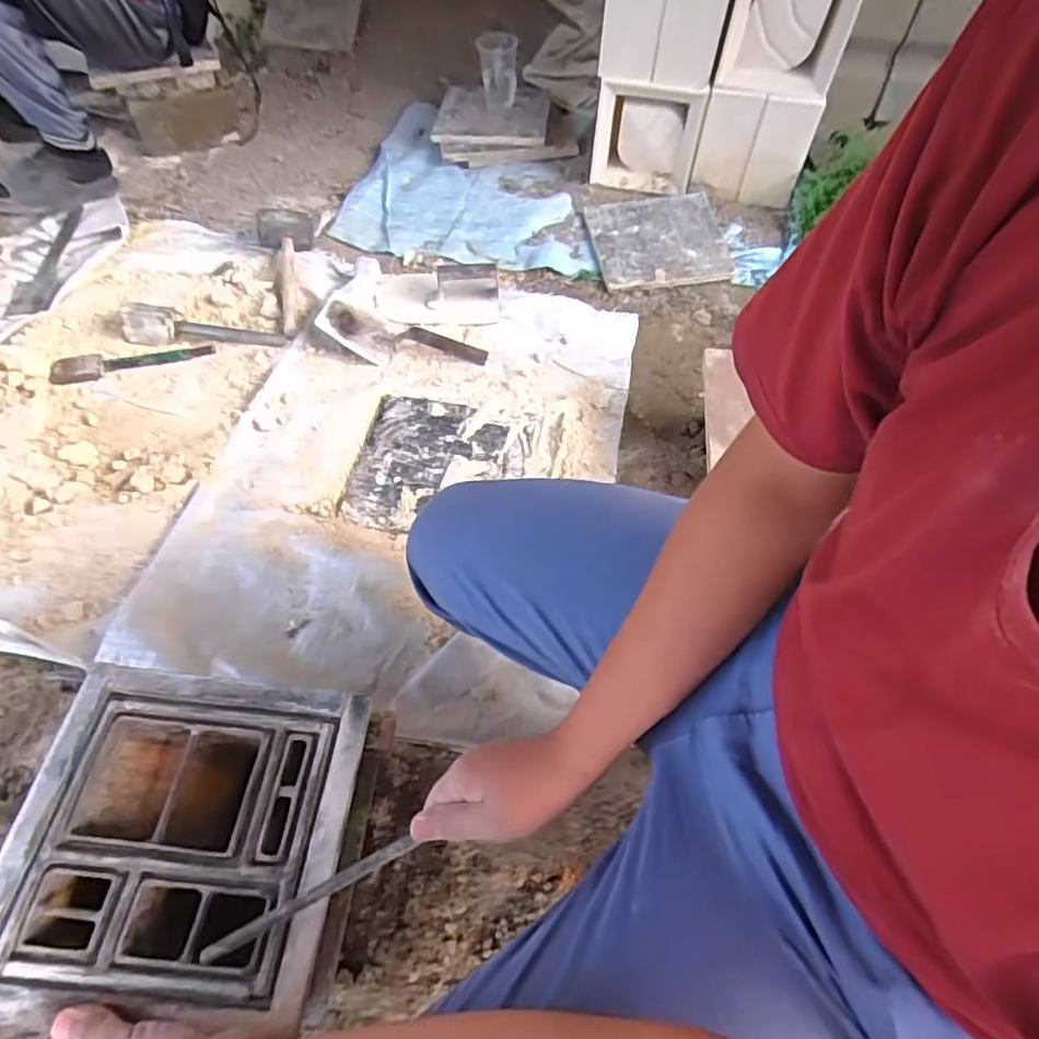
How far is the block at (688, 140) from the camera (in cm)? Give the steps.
Edges: (593, 137), (700, 137)
Physical size ≈ 21.4 cm
Size in pixels = 700 − 593 = 107 px
Focal length ≈ 640 px
Depth = focal length × physical size / size in pixels = 640 × 21.4 / 107 = 128.0 cm
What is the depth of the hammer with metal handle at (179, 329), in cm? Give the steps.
Edges: (118, 320), (286, 343)
Physical size ≈ 28.5 cm
Size in pixels = √((286 − 118)² + (343 − 320)²) = 170 px
Depth = focal length × physical size / size in pixels = 640 × 28.5 / 170 = 107.3 cm
